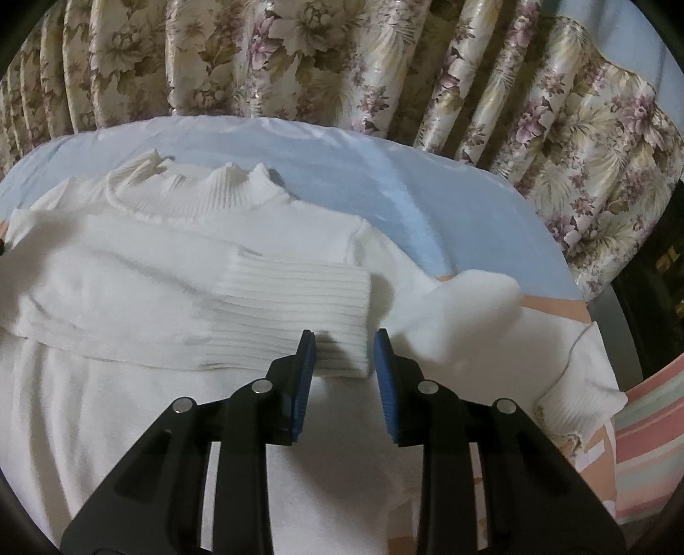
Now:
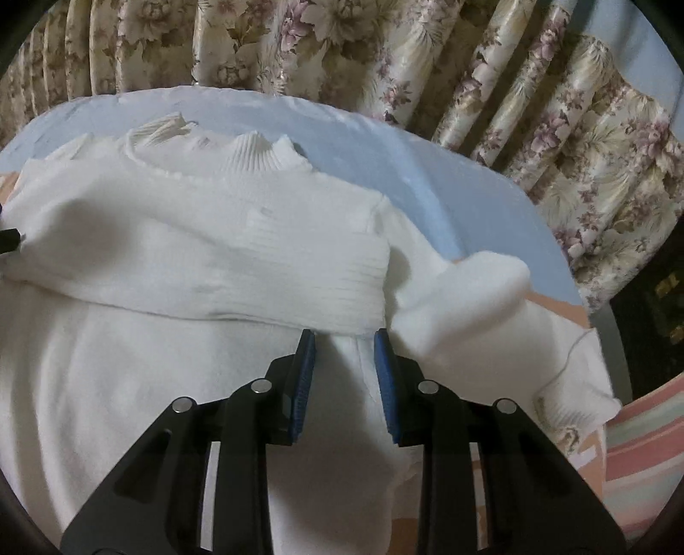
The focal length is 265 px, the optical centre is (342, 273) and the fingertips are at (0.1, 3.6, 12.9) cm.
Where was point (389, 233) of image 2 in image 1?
[370, 259]
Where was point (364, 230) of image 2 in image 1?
[344, 260]
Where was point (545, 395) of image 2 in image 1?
[547, 401]
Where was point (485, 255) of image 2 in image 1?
[472, 275]
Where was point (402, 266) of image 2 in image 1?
[386, 292]
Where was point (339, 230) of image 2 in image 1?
[319, 263]
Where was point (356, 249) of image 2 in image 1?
[337, 282]
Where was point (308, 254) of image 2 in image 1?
[287, 294]
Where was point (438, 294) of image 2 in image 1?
[427, 313]
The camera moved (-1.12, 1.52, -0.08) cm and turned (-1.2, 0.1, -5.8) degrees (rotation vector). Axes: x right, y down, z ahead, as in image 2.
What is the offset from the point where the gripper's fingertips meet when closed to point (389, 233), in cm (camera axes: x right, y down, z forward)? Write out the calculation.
Same point in image 1: (370, 259)
Lens distortion: small
Without the rotation = (370, 259) rotated by (1.2, -0.1, 5.8) degrees = (371, 256)
Disparity in y = 256 - 233 = 23 px
Pixels from centre = 256 - 273 = -17 px
Depth = (focal length * move down - pixels from centre * move ahead) / disparity = (265 * 1.52 - (-17) * (-0.08)) / 23 = (402.8 - 1.36) / 23 = 401.44 / 23 = 17.5 cm
Right of the camera = (x - centre x) * depth / focal length = (389 - 342) * 17.5 / 265 = 3.1 cm
Down from the camera = (y - centre y) * depth / focal length = (233 - 273) * 17.5 / 265 = -2.6 cm
From the fingertips = (right, down, depth) - fingertips = (3.1, -2.6, 17.5) - (0.1, 3.6, 12.9) = (3.0, -6.2, 4.6) cm
Is that point where the fingertips would close? no
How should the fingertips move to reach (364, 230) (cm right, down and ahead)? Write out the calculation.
Same point in image 1: (344, 260)
Lens distortion: small
Without the rotation = (344, 260) rotated by (1.2, -0.1, 5.8) degrees = (345, 255)
Disparity in y = 255 - 230 = 25 px
Pixels from centre = 255 - 273 = -18 px
Depth = (focal length * move down - pixels from centre * move ahead) / disparity = (265 * 1.52 - (-18) * (-0.08)) / 25 = (402.8 - 1.44) / 25 = 401.36 / 25 = 16.1 cm
Right of the camera = (x - centre x) * depth / focal length = (364 - 342) * 16.1 / 265 = 1.3 cm
Down from the camera = (y - centre y) * depth / focal length = (230 - 273) * 16.1 / 265 = -2.6 cm
From the fingertips = (right, down, depth) - fingertips = (1.3, -2.6, 16.1) - (0.1, 3.6, 12.9) = (1.2, -6.2, 3.2) cm
Is that point where the fingertips would close? no
